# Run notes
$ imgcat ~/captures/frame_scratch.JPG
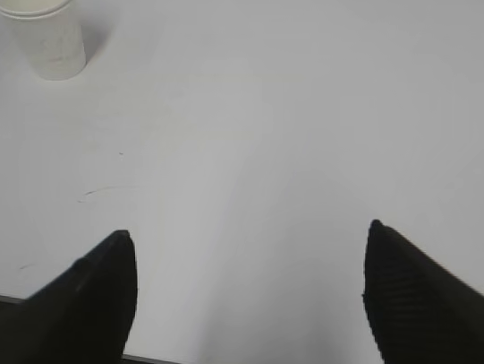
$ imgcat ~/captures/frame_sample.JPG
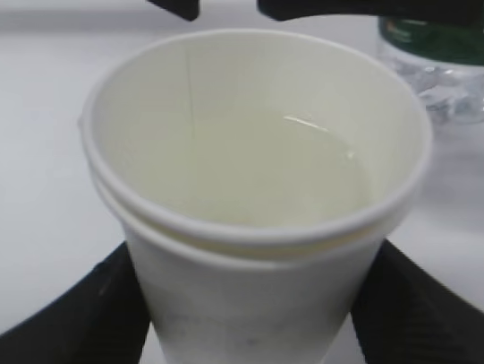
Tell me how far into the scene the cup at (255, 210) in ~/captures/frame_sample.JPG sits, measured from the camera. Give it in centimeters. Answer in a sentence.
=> The camera is separated from the cup at (255, 210) in ~/captures/frame_sample.JPG by 14.4 centimetres.
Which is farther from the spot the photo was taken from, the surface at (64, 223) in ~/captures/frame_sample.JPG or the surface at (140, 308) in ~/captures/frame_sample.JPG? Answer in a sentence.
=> Out of the surface at (64, 223) in ~/captures/frame_sample.JPG and the surface at (140, 308) in ~/captures/frame_sample.JPG, the one further from the camera is the surface at (64, 223) in ~/captures/frame_sample.JPG.
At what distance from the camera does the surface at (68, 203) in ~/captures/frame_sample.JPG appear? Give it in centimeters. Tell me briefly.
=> The surface at (68, 203) in ~/captures/frame_sample.JPG sits 26.0 centimetres from the camera.
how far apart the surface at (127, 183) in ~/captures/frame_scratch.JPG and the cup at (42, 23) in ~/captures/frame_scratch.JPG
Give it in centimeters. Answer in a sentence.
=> The actual distance between the surface at (127, 183) in ~/captures/frame_scratch.JPG and the cup at (42, 23) in ~/captures/frame_scratch.JPG is close to 15.6 centimetres.
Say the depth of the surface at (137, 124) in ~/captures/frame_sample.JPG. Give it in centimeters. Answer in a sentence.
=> The camera sees the surface at (137, 124) in ~/captures/frame_sample.JPG at a depth of 10.9 centimetres.
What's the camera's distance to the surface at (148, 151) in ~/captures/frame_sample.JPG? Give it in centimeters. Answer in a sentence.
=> The estimated depth of the surface at (148, 151) in ~/captures/frame_sample.JPG from the camera is 11.6 centimetres.
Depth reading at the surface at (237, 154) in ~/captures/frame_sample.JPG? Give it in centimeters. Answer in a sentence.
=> The camera is separated from the surface at (237, 154) in ~/captures/frame_sample.JPG by 13.5 centimetres.
